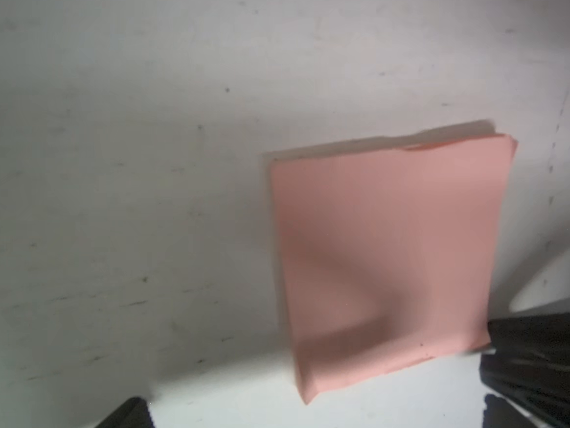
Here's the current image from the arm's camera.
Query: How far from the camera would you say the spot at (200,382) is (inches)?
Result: 4.4 in.
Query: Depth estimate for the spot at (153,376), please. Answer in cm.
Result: 10.8 cm.
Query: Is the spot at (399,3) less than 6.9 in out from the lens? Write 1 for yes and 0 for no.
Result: 1
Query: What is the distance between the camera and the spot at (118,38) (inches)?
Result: 3.2 in.
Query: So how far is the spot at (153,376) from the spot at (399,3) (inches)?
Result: 4.9 in.
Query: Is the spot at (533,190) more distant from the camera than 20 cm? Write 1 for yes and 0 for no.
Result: 0
